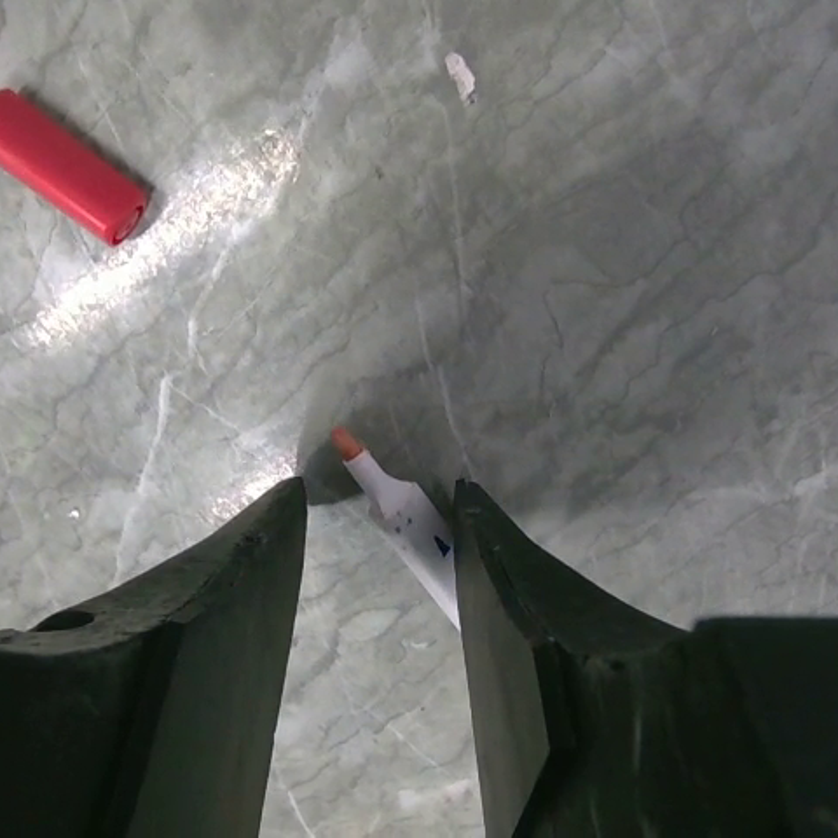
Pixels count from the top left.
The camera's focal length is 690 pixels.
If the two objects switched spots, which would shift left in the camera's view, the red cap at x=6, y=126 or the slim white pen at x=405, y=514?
the slim white pen

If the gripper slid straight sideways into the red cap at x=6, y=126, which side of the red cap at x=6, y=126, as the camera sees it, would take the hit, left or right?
right

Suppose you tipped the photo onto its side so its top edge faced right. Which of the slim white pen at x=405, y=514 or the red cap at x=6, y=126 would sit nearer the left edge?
the slim white pen

